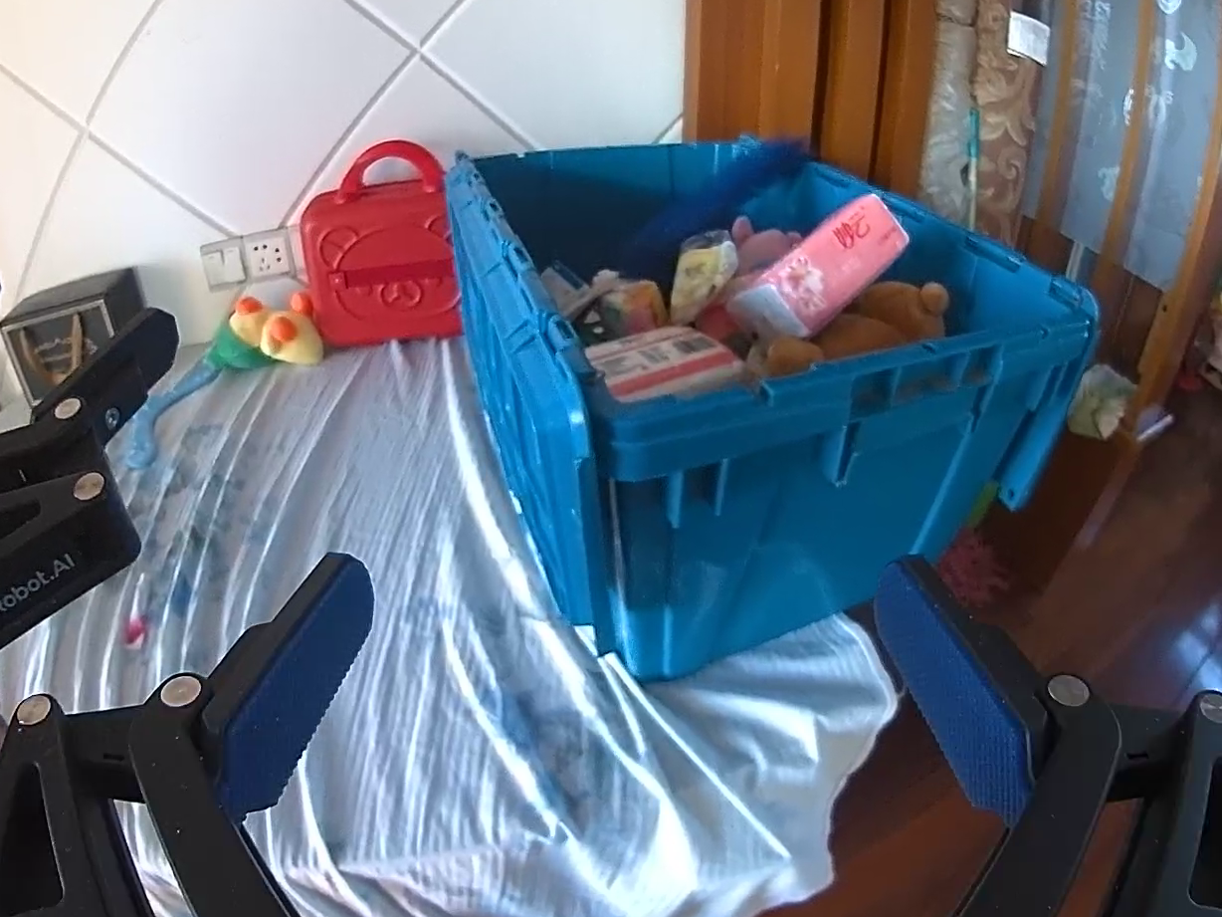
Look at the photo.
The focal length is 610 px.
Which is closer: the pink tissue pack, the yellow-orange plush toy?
the pink tissue pack
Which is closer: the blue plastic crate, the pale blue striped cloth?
the blue plastic crate
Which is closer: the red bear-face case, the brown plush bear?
the brown plush bear
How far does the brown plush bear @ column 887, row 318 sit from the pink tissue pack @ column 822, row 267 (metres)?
roughly 0.099 metres
